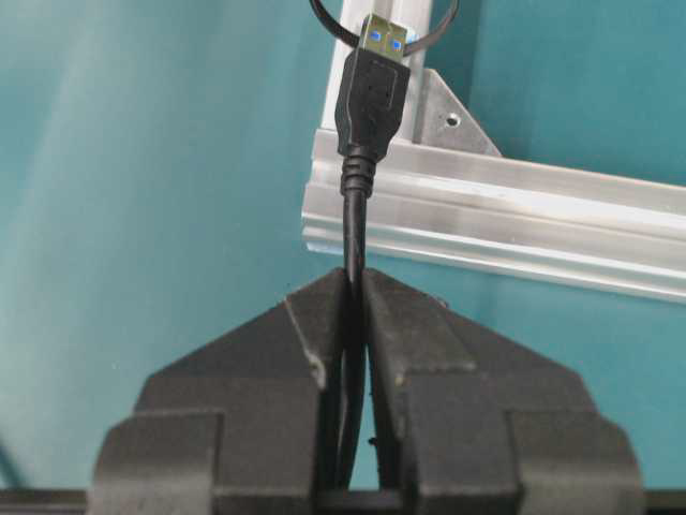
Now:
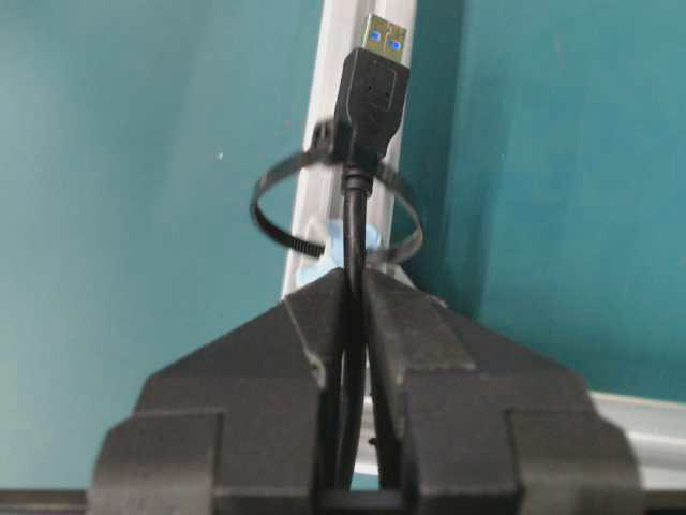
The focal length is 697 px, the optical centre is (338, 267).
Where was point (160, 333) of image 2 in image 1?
[217, 141]
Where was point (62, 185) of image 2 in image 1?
[133, 16]
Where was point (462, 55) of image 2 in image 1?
out of view
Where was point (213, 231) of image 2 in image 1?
[266, 58]
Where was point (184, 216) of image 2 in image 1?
[241, 45]
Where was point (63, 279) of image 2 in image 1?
[132, 94]
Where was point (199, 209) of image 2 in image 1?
[254, 40]
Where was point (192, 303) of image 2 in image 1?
[246, 117]
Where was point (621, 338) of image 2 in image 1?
[637, 159]
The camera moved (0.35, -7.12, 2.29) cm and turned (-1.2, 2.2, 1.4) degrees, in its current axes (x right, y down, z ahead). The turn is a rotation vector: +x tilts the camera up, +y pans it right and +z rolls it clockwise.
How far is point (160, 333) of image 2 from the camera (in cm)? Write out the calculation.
Match in image 1: (217, 141)
Lens distortion: small
Corrected for the turn = (217, 141) rotated by (1.2, -2.2, -1.4) degrees = (185, 128)
Disparity in y = 128 − 333 = -205 px
Pixels from centre = 128 − 267 = -139 px
Depth = (focal length × move down − pixels from centre × move ahead) / disparity = (697 × (-7.12) − (-139) × 2.29) / (-205) = (-4962.64 − (-318.31)) / (-205) = -4644.33 / (-205) = 22.7 cm
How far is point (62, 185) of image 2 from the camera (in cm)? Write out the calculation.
Match in image 1: (133, 16)
Lens distortion: small
Corrected for the turn = (133, 16) rotated by (1.2, -2.2, -1.4) degrees = (95, 2)
Disparity in y = 2 − 185 = -183 px
Pixels from centre = 2 − 267 = -265 px
Depth = (focal length × move down − pixels from centre × move ahead) / disparity = (697 × (-7.12) − (-265) × 2.29) / (-183) = (-4962.64 − (-606.85)) / (-183) = -4355.79 / (-183) = 23.8 cm
